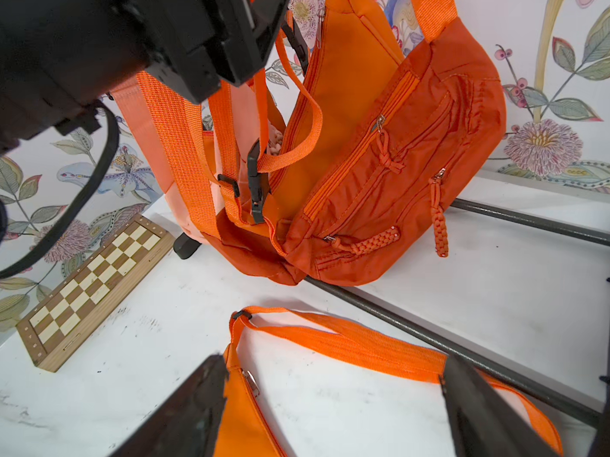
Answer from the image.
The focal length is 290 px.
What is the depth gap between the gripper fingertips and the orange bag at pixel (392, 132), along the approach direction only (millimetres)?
261 mm.
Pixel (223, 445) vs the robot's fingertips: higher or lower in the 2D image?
Lower.
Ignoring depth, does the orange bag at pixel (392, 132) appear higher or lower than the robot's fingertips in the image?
Higher.
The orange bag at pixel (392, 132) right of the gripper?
Yep.
